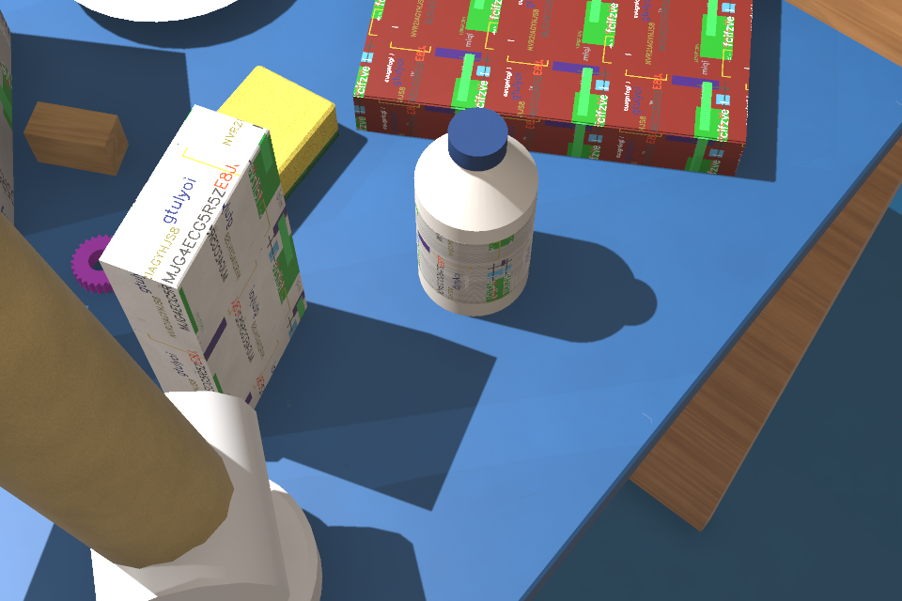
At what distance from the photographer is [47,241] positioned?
749 millimetres

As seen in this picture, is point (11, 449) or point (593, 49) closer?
point (11, 449)

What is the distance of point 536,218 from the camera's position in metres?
0.757

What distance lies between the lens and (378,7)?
0.790 m

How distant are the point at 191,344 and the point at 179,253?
6.0 centimetres

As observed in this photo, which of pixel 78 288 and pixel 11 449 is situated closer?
pixel 11 449

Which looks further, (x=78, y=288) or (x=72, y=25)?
(x=72, y=25)

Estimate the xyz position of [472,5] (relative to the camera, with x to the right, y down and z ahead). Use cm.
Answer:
(1.3, -18.7, 79.1)

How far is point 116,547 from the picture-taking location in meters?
0.483

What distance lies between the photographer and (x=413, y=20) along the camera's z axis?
0.785 metres

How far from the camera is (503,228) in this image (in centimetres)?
64.6

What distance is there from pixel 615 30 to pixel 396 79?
14.2 cm

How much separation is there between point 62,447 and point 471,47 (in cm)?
44.8

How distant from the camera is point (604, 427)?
69.3 cm

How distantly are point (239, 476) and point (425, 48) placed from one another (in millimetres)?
338

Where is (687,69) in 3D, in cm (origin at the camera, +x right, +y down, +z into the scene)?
(14.5, -14.2, 76.7)

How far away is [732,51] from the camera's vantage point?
2.538 feet

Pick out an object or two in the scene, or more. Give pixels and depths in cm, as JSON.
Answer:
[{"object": "block", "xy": [76, 138], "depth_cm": 74.8}]
